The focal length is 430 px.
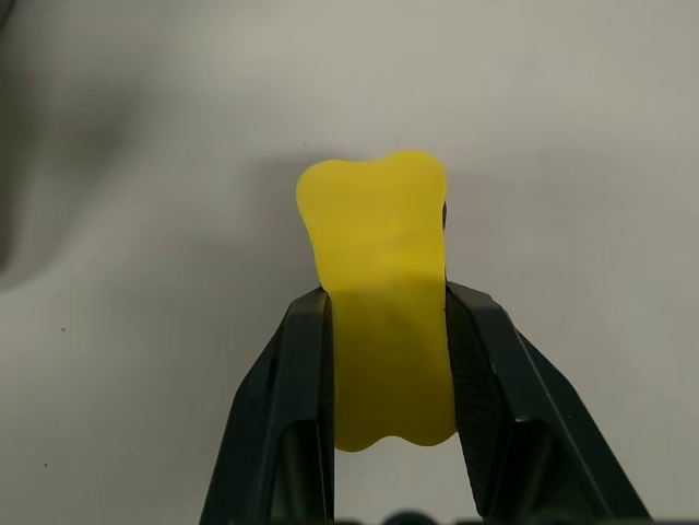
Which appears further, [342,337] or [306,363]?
[342,337]

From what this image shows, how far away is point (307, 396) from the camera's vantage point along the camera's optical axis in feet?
0.21

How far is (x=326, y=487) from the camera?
0.07m

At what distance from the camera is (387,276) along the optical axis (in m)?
0.09

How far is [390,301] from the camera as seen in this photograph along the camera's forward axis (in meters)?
0.09

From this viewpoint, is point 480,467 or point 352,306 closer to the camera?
point 480,467

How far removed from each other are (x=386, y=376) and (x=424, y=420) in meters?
0.01

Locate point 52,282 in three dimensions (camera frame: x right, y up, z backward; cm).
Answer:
(-8.7, -0.6, -12.8)

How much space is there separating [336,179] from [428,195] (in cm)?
2.1

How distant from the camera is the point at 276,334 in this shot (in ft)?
0.25

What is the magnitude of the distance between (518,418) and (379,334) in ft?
0.12

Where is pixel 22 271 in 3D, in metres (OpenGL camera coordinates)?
(-0.097, -0.003, -0.128)

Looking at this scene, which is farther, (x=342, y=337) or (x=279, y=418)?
(x=342, y=337)

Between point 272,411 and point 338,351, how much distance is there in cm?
2.9

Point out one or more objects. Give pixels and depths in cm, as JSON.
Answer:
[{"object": "eraser", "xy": [382, 295], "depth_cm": 9.2}]

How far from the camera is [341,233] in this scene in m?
0.10

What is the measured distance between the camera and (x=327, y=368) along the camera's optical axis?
0.07m

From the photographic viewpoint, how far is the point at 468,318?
0.08m
